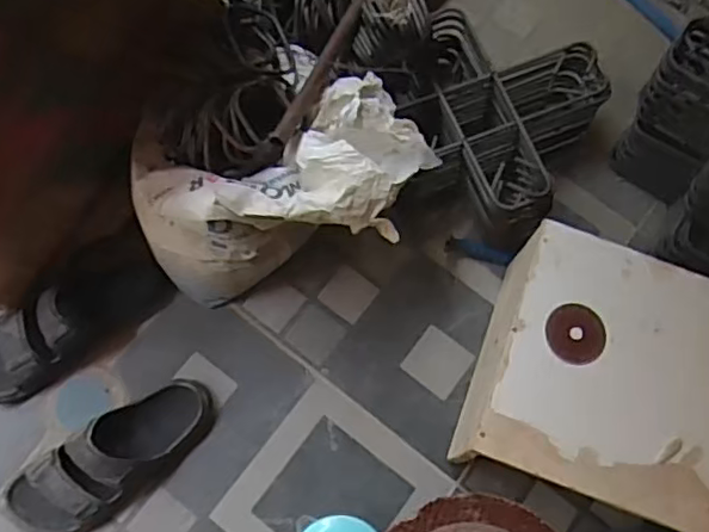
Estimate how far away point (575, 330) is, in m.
0.893
